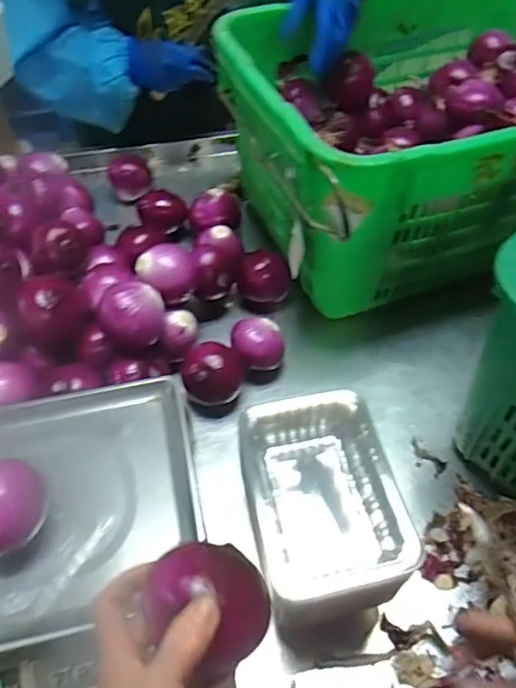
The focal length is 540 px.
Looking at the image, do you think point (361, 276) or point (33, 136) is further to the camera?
point (33, 136)

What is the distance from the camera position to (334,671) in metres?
0.521

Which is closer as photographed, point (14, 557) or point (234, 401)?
point (14, 557)

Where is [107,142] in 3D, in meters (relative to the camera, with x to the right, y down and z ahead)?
(-0.295, -0.395, 1.060)

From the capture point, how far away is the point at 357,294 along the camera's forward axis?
0.754m

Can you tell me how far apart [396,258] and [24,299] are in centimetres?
48.0

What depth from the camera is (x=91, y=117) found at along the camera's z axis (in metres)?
0.942

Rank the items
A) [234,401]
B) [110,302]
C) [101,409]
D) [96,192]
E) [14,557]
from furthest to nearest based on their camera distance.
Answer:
[96,192] > [234,401] > [110,302] > [101,409] > [14,557]

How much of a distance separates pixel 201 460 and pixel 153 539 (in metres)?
0.180

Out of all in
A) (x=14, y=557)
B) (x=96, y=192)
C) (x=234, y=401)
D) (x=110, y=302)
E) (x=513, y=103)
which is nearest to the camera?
(x=14, y=557)

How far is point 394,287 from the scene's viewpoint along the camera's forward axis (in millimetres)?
760

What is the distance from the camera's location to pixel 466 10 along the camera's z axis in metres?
0.872

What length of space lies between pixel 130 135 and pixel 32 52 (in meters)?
0.220

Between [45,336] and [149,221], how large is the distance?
0.260m

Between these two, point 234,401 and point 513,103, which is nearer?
point 234,401

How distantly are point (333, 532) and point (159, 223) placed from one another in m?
0.544

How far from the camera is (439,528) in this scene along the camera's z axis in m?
0.600

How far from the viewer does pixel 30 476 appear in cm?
50.8

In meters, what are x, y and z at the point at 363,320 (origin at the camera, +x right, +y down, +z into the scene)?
(0.156, -0.035, 0.800)

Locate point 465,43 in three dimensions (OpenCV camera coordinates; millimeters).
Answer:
(348, -503, 905)

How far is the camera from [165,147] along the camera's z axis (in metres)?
1.074

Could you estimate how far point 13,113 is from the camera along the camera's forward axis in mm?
2027

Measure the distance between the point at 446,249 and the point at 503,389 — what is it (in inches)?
9.99
